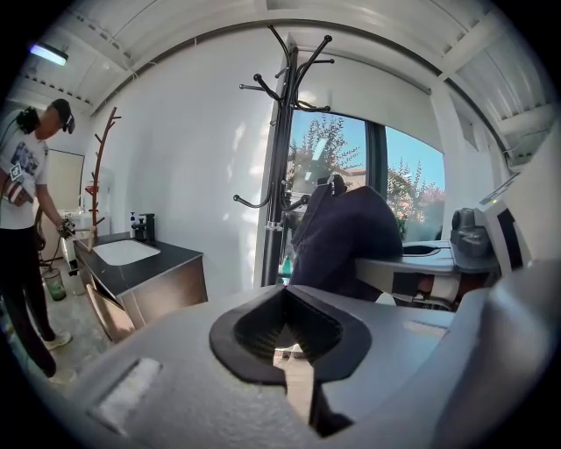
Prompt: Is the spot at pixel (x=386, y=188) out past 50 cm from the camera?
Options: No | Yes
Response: Yes

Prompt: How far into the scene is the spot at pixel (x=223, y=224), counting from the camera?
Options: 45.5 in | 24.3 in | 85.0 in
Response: 24.3 in

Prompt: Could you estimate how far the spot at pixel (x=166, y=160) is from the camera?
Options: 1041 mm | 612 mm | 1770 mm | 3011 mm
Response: 612 mm

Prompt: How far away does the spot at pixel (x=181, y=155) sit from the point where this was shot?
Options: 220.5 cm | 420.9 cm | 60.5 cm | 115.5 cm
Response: 60.5 cm

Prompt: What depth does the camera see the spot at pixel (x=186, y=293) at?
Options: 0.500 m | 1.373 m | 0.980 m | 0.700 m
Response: 0.500 m

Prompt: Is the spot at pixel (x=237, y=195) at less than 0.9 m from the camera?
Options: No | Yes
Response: Yes

